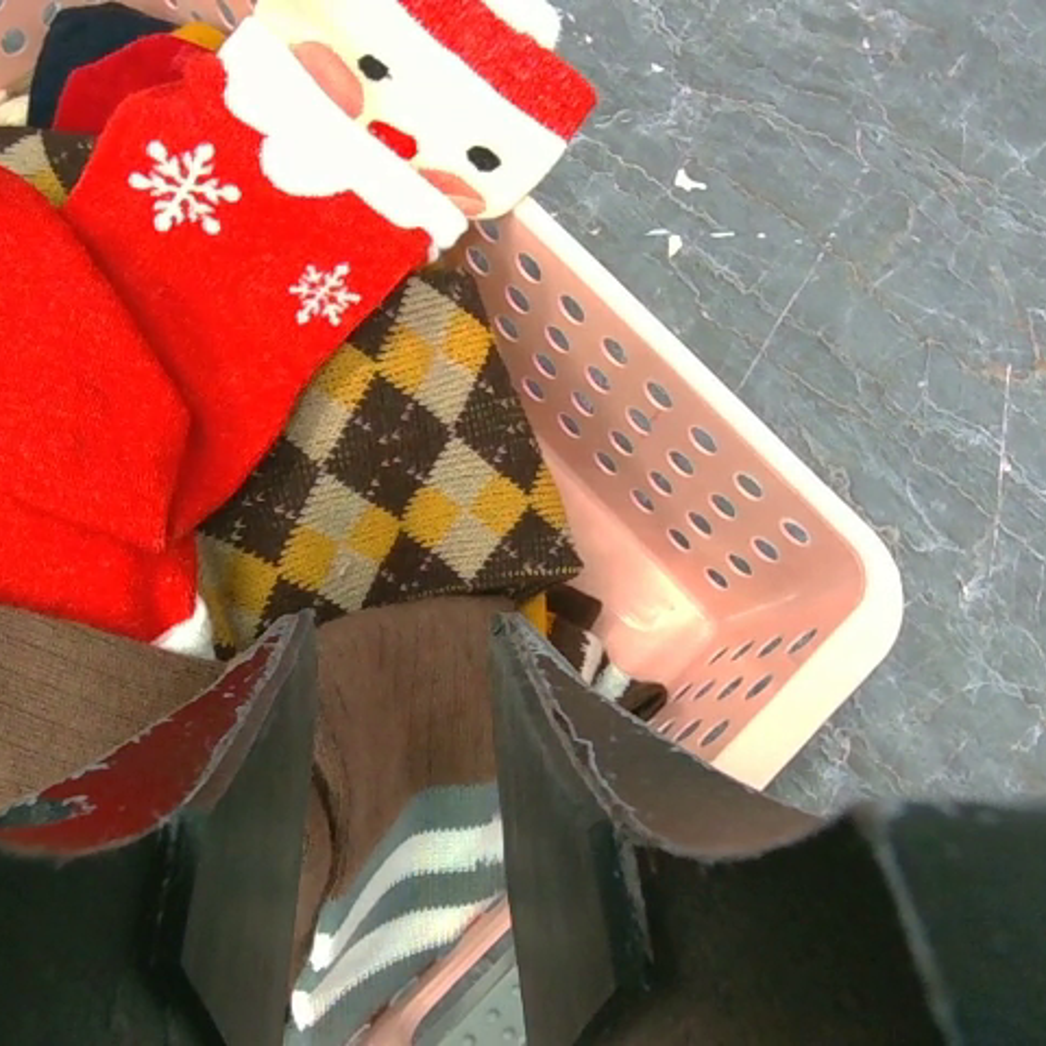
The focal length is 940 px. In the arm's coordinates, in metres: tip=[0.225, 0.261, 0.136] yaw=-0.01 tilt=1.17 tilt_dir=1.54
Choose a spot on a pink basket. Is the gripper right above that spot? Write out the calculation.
Pink basket: pixel (739, 578)
Where the gripper would land: (392, 671)
Offset right in the picture ≈ 0.093 m
Offset up in the picture ≈ 0.031 m
Picture right, in the arm's axes = (cos(yaw), sin(yaw)) = (cos(-0.01), sin(-0.01)) = (1.000, -0.010)
Picture up, in the arm's axes = (-sin(yaw), cos(yaw)) = (0.010, 1.000)
Move = offset right * picture right + offset up * picture up = 0.093 * (1.000, -0.010) + 0.031 * (0.010, 1.000) = (0.093, 0.030) m
New position = tip + move = (0.225, 0.261) + (0.093, 0.030) = (0.318, 0.291) m
Length of the move = sqrt(0.093^2 + 0.030^2) = 0.098 m
Lined up (within 0.02 m)? 0.098 >= 0.02, so no
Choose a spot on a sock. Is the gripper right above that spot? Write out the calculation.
Sock: pixel (86, 44)
Where the gripper would land: (392, 671)
Offset right in the picture ≈ -0.089 m
Offset up in the picture ≈ 0.183 m
Picture right, in the arm's axes = (cos(yaw), sin(yaw)) = (cos(-0.01), sin(-0.01)) = (1.000, -0.010)
Picture up, in the arm's axes = (-sin(yaw), cos(yaw)) = (0.010, 1.000)
Move = offset right * picture right + offset up * picture up = -0.089 * (1.000, -0.010) + 0.183 * (0.010, 1.000) = (-0.087, 0.184) m
New position = tip + move = (0.225, 0.261) + (-0.087, 0.184) = (0.138, 0.445) m
Length of the move = sqrt((-0.087)^2 + 0.184^2) = 0.204 m
Lined up (within 0.02 m)? 0.204 >= 0.02, so no
